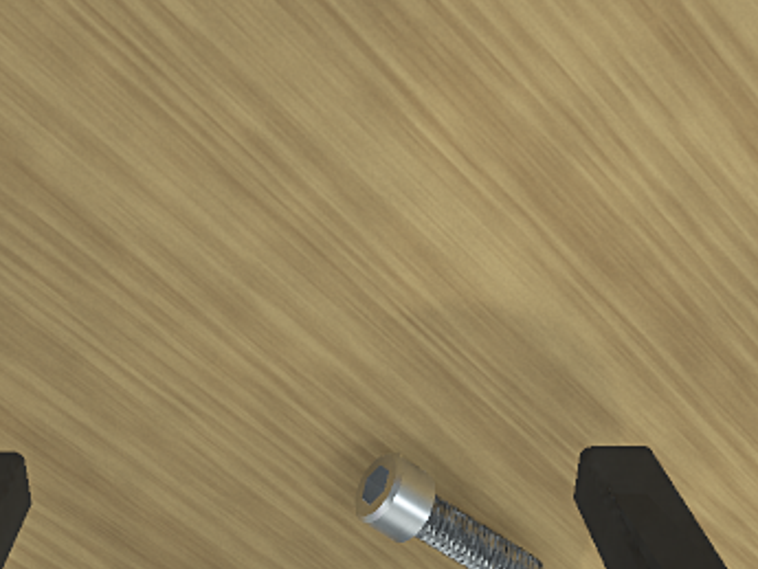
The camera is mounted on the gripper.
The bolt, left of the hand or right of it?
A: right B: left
A
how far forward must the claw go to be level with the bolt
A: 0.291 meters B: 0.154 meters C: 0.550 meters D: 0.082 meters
D
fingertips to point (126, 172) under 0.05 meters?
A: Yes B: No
B
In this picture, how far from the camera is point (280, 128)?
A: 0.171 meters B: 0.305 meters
A
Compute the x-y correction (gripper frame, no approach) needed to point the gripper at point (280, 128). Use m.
0.005 meters to the left, 0.015 meters up.
